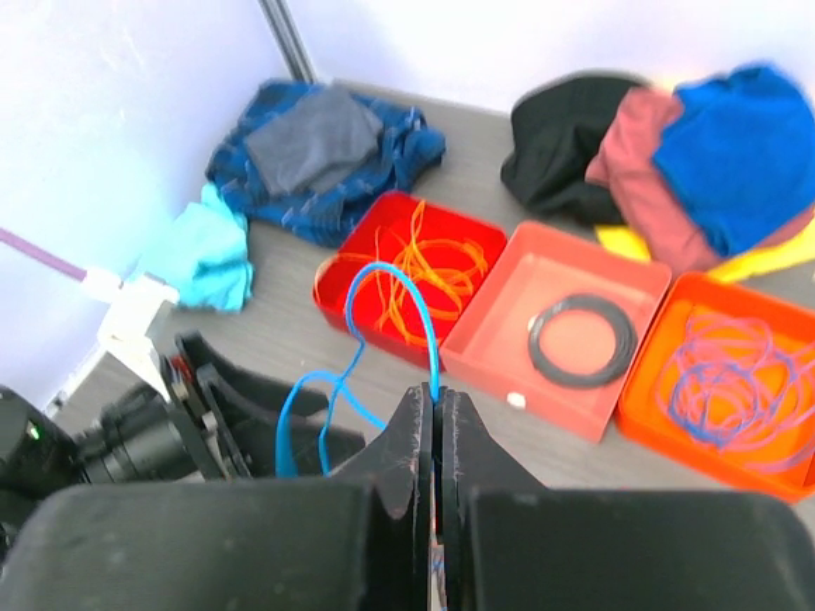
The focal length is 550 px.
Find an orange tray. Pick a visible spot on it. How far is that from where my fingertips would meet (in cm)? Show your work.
Where the fingertips would meet: pixel (441, 403), depth ≈ 14.9 cm
Orange tray: pixel (797, 326), depth ≈ 56.3 cm
Forward = object depth − fingertip depth = 56.3 − 14.9 = 41.4 cm
Right of the fingertips ≈ 36.0 cm
Down from the fingertips ≈ -2.8 cm
Total distance = √(forward² + right² + down²) = √(41.4² + 36.0² + (-2.8)²) = 54.9 cm
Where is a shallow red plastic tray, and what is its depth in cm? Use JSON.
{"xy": [385, 221], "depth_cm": 72.9}
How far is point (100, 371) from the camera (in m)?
0.714
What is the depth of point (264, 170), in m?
0.768
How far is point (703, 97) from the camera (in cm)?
57.5
